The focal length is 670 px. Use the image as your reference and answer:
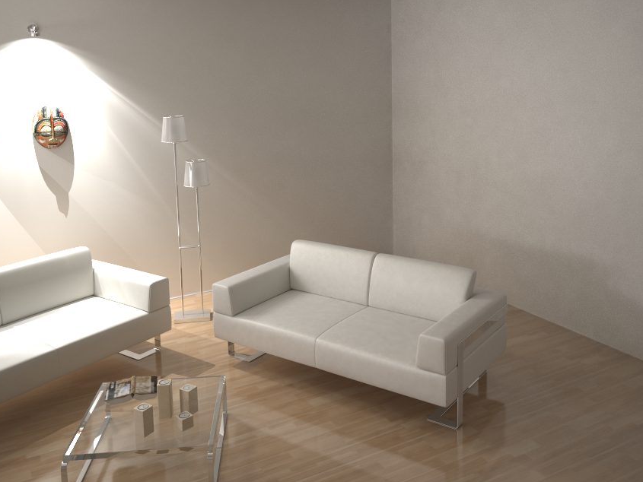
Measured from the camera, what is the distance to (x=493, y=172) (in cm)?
562

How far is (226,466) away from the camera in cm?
366

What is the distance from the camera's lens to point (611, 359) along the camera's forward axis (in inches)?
184

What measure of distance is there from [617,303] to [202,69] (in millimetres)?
3825

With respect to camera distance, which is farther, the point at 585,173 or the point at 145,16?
the point at 145,16

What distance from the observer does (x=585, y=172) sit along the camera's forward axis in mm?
4775

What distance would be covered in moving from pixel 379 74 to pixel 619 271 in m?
3.10

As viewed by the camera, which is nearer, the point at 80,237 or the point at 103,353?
the point at 103,353

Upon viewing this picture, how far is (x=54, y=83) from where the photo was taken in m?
5.21

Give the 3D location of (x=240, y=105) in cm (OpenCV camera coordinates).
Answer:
(-74, -123, 599)

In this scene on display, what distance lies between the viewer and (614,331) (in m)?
4.82

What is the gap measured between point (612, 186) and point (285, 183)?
298 cm

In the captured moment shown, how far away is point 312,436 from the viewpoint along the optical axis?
3893mm

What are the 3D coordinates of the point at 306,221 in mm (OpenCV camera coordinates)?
(-149, -195, 6593)

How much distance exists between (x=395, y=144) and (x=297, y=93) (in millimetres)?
1232

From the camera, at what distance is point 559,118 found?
16.0 feet

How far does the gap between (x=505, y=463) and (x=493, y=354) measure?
80cm

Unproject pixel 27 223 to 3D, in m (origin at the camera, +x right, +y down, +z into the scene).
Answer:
(-2.33, -0.14, 5.38)

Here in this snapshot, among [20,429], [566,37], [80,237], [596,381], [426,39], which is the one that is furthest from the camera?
[426,39]

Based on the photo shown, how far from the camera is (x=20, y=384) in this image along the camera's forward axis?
4.04m

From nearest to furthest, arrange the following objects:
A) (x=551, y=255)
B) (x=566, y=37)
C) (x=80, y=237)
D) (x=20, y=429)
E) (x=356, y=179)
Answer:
(x=20, y=429) < (x=566, y=37) < (x=551, y=255) < (x=80, y=237) < (x=356, y=179)

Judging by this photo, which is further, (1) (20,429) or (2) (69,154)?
(2) (69,154)

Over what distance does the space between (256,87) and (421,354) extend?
128 inches
